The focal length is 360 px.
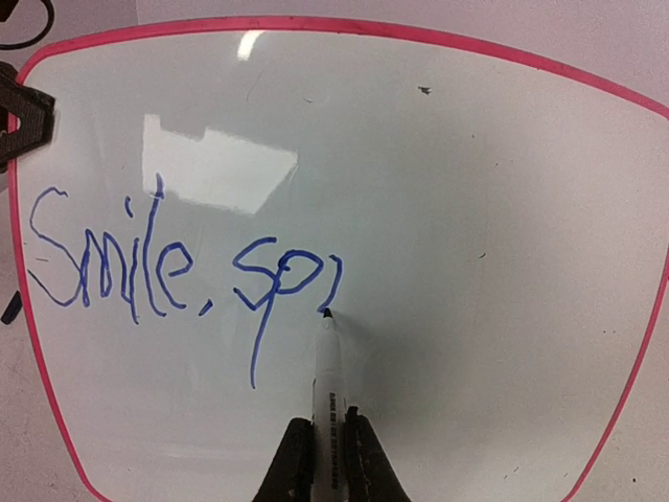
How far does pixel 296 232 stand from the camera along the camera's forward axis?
0.437 ft

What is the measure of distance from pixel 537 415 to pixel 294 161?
17.4 cm

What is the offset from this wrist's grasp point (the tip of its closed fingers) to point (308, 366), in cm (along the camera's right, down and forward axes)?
(-1.0, -0.3, 5.2)

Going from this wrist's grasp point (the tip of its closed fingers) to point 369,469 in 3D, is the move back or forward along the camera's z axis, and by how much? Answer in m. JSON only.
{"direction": "back", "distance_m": 0.028}

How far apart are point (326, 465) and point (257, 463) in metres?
0.108

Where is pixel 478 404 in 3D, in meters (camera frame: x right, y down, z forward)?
(0.073, 0.073, 0.152)

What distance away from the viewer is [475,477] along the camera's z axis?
0.165 metres

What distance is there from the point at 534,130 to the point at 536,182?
2.1 centimetres

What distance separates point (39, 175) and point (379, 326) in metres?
0.166

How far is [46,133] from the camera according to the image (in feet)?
0.393

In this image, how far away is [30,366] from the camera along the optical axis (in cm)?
26.3

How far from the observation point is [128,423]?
0.156m

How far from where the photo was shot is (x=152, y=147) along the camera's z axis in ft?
0.408

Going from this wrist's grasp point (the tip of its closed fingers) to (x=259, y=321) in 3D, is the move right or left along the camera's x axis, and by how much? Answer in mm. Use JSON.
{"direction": "left", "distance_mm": 29}

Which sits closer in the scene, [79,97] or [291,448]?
[291,448]

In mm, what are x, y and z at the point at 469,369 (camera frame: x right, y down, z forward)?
(64, 53, 147)

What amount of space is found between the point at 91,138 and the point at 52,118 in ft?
0.085

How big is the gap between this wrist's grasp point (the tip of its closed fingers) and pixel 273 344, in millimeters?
57

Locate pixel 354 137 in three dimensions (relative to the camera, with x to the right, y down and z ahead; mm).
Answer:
(10, -41, 125)

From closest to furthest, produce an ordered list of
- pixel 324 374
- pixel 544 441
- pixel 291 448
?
pixel 291 448 < pixel 324 374 < pixel 544 441

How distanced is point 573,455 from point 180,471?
0.237 meters

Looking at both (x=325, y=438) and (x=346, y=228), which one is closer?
(x=325, y=438)

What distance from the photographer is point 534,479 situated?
0.168 metres

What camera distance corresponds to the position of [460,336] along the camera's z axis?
14.4cm

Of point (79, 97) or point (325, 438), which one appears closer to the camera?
point (325, 438)

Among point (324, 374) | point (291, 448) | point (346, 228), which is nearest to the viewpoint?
point (291, 448)

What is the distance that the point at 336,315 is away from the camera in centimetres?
14.1
